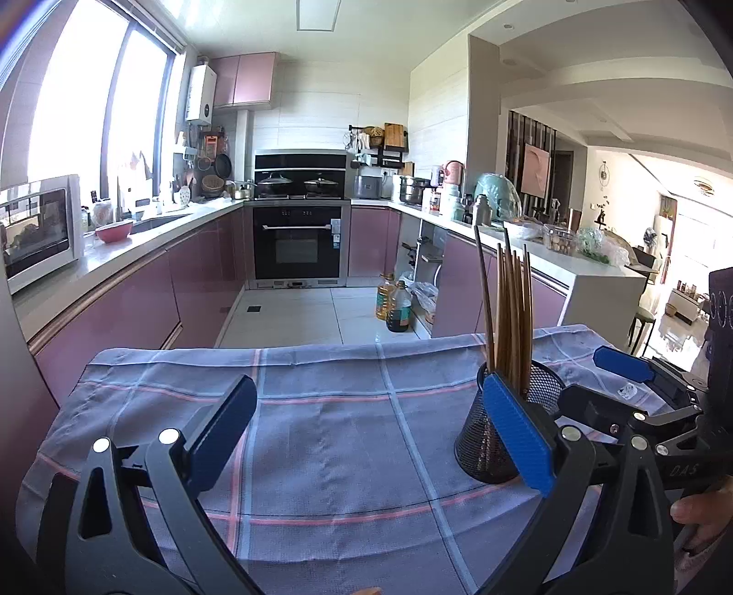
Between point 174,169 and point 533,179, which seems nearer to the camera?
point 174,169

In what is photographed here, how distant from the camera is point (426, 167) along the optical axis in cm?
234.9

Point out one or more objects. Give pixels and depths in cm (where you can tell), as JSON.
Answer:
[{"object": "oven", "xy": [298, 242], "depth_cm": 234.7}, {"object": "cup", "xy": [495, 439]}, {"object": "grey-blue checked cloth", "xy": [347, 412], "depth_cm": 29.8}, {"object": "chopsticks", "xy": [509, 311], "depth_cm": 24.2}]

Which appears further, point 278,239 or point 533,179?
point 533,179

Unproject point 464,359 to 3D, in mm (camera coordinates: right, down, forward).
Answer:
(141, 94, 395)

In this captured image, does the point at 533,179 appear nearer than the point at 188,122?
No

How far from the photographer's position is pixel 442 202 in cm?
182.3

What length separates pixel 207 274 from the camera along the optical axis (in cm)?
137.8

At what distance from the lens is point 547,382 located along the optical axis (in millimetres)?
222

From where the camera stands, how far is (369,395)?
32.7 cm

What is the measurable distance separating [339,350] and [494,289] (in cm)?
84.1

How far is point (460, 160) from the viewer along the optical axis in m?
1.75

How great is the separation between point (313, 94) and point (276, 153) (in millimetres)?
756

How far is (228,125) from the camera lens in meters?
2.20

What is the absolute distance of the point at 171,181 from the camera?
167.4cm

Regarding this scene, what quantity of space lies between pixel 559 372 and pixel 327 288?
2.33m

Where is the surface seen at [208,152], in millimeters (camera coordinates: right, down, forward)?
(-1525, -1360, 2113)

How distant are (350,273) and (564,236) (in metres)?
1.93
